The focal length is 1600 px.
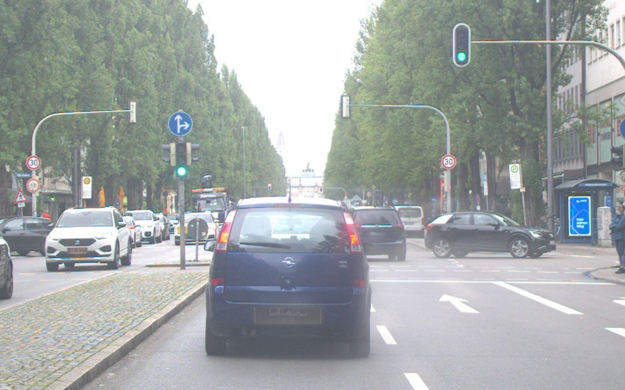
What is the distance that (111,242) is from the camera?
41511 mm

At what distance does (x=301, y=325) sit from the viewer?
15304mm

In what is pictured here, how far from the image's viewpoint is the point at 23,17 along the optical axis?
248ft

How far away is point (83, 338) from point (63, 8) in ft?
202

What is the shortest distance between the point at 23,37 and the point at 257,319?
6282 cm

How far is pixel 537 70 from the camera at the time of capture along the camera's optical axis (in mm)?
74370

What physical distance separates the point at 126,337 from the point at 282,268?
2.35 meters

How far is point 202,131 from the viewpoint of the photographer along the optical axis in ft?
130

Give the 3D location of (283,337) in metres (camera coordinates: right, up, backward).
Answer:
(-0.29, -1.39, -15.63)

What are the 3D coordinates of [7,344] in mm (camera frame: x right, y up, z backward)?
(-3030, -1480, -15856)

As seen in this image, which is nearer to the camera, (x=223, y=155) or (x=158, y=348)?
(x=158, y=348)

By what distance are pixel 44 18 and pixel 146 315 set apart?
58.8m

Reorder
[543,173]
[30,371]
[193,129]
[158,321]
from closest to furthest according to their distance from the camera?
1. [30,371]
2. [158,321]
3. [193,129]
4. [543,173]

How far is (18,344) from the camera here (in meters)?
15.9

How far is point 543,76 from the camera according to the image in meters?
73.5

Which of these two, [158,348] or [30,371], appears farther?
[158,348]

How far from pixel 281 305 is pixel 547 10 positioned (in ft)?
193

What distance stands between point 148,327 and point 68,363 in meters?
4.26

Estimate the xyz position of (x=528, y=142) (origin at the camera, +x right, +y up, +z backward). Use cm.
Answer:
(1025, 248, -7652)

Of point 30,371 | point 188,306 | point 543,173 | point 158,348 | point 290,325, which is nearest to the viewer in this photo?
point 30,371

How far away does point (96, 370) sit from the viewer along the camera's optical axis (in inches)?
532

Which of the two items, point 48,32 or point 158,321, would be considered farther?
point 48,32

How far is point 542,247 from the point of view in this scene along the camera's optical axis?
50811mm
